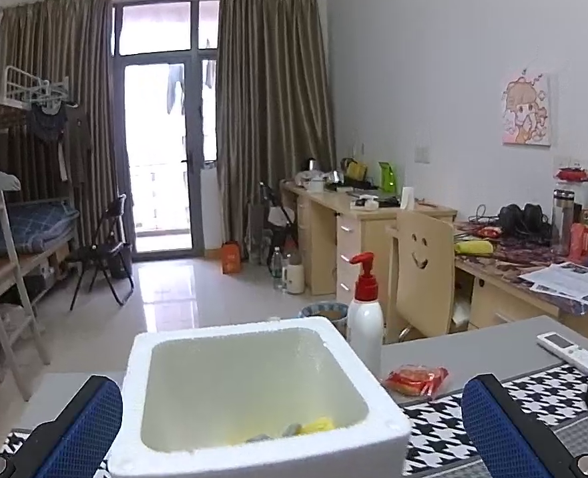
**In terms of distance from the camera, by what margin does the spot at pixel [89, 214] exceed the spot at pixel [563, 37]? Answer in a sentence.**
Compared with the spot at pixel [563, 37], the spot at pixel [89, 214] is farther from the lens by 7.7 ft.

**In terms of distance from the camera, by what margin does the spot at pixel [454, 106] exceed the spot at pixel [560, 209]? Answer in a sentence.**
Compared with the spot at pixel [560, 209], the spot at pixel [454, 106] is farther from the lens by 2.8 ft.

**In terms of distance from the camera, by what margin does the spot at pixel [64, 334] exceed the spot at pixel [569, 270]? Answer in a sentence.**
Compared with the spot at pixel [569, 270], the spot at pixel [64, 334] is farther from the lens by 4.2 ft.

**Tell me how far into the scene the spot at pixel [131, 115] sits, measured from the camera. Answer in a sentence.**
The spot at pixel [131, 115] appears at a camera distance of 12.2 ft.

